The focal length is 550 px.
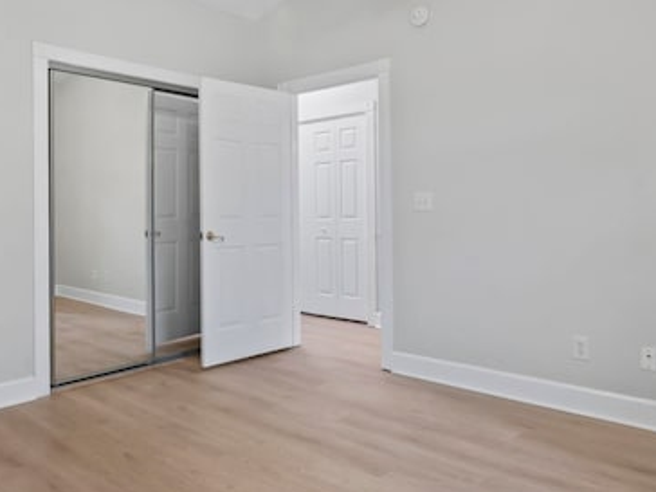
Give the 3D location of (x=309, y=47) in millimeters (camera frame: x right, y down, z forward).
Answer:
(-161, -1597, 4348)

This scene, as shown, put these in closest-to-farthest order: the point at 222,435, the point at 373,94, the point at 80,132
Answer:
1. the point at 222,435
2. the point at 80,132
3. the point at 373,94

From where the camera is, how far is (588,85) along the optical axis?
125 inches

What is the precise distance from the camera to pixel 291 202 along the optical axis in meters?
4.59

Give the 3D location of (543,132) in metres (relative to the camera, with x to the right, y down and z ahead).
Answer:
(1.25, -0.67, 3.34)

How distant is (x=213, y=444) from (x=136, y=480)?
47cm

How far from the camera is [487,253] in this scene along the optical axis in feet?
11.8

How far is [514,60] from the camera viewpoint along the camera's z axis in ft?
11.1

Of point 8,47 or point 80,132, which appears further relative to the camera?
point 80,132

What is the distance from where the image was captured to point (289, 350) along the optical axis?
15.1ft

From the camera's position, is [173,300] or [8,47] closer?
[8,47]

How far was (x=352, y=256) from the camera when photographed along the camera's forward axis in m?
5.75

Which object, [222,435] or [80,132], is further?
[80,132]

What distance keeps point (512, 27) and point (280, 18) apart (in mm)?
1995

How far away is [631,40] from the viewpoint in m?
3.03

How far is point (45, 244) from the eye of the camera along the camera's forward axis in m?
3.32

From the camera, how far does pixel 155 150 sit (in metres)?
4.08

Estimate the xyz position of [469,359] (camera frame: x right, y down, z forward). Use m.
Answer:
(0.89, 0.72, 3.71)

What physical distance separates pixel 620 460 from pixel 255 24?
401 centimetres

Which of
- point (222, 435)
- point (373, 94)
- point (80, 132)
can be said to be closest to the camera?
point (222, 435)

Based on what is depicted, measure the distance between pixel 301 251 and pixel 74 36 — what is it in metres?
3.43

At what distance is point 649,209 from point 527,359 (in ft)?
3.57

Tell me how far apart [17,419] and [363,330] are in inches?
123
